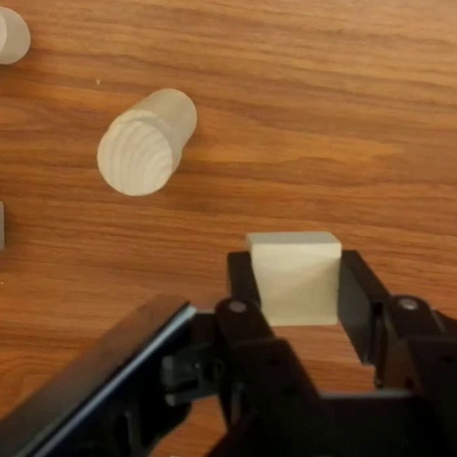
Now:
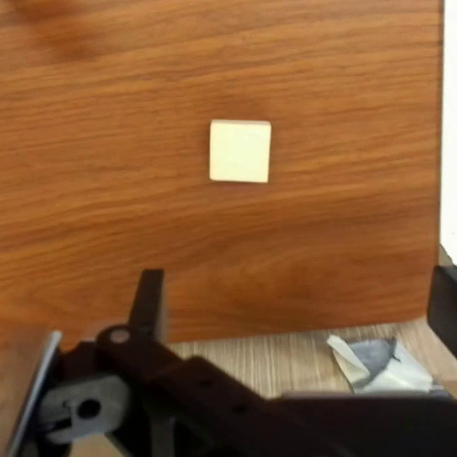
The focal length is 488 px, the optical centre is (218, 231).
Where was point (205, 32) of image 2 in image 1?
[316, 215]
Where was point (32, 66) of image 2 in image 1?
[157, 206]
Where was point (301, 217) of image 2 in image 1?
[355, 378]
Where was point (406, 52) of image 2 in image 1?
out of view
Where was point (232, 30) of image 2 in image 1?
[338, 219]
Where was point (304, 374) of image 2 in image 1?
out of view
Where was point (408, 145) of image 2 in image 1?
out of view
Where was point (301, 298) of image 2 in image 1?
hidden
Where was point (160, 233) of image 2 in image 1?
hidden
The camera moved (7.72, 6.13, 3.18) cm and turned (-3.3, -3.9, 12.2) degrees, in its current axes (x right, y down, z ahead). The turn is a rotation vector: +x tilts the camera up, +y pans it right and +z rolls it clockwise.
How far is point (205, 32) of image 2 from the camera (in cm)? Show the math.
Same point in image 1: (316, 215)
Lens distortion: small
Without the rotation = (316, 215) rotated by (3.3, 3.9, -12.2) degrees = (343, 162)
Disparity in x = 343 − 205 = 138 px
Pixels from centre = 343 − 218 = 125 px
Depth = (focal length × move right − pixels from centre × move ahead) ÷ disparity = (488 × 7.72 − 125 × 3.18) ÷ 138 = (3767.36 − 397.5) ÷ 138 = 3369.86 ÷ 138 = 24.4 cm
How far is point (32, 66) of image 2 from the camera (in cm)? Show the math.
Same point in image 1: (157, 206)
Lens distortion: small
Without the rotation = (157, 206) rotated by (3.3, 3.9, -12.2) degrees = (183, 188)
Disparity in x = 183 − 32 = 151 px
Pixels from centre = 183 − 218 = -35 px
Depth = (focal length × move right − pixels from centre × move ahead) ÷ disparity = (488 × 7.72 − (-35) × 3.18) ÷ 151 = (3767.36 − (-111.3)) ÷ 151 = 3878.66 ÷ 151 = 25.7 cm
